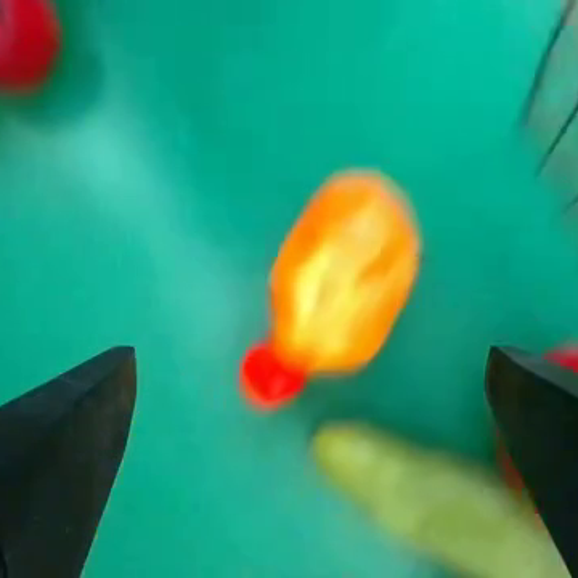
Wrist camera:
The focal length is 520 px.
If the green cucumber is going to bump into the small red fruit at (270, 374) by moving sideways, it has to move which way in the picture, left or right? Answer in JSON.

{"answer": "left"}

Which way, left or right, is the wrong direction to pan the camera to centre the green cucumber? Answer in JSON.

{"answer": "left"}

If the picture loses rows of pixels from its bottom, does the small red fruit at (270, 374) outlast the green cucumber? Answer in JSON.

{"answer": "yes"}

